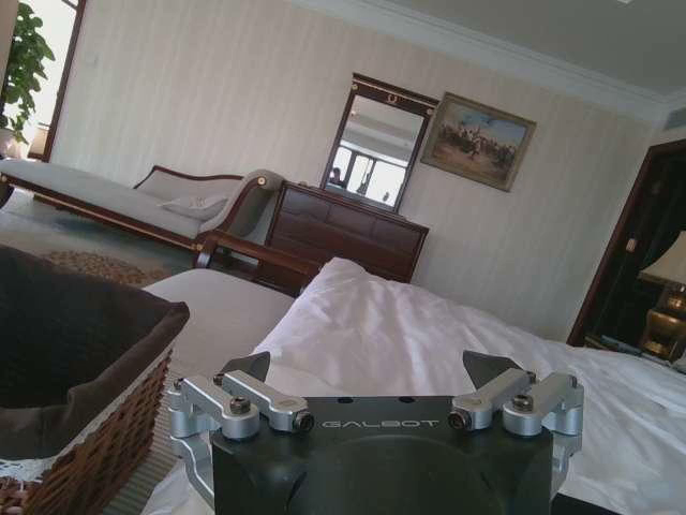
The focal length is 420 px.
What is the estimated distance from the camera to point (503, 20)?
3056 millimetres

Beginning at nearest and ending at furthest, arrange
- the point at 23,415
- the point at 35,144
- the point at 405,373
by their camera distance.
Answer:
1. the point at 23,415
2. the point at 405,373
3. the point at 35,144

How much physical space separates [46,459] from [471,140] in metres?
3.623

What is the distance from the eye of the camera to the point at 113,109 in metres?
3.528

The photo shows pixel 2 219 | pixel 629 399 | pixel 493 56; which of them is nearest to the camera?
pixel 629 399

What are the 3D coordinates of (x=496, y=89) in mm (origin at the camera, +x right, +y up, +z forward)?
(1242, 1419, 3436)

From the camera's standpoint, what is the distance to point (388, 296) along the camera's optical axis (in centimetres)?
136.2

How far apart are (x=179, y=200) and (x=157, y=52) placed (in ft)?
4.613

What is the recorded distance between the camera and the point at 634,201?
133.09 inches

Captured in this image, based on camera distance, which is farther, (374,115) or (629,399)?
(374,115)

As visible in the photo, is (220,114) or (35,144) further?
(35,144)

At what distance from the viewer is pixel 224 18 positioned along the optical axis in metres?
3.423

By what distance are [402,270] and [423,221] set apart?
0.645 m

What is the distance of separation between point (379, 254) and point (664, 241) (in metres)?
2.237

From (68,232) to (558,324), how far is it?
13.101ft

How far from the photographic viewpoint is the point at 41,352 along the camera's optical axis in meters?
0.554

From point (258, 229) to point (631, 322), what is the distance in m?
3.136

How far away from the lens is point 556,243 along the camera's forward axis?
357.6cm

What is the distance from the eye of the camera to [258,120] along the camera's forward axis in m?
3.526

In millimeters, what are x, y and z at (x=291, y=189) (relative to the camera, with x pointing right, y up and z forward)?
(-396, 544, 3117)

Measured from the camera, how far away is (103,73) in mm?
3488

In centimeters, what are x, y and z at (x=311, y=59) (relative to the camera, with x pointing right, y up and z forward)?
(-27.4, 166.9, 345.0)
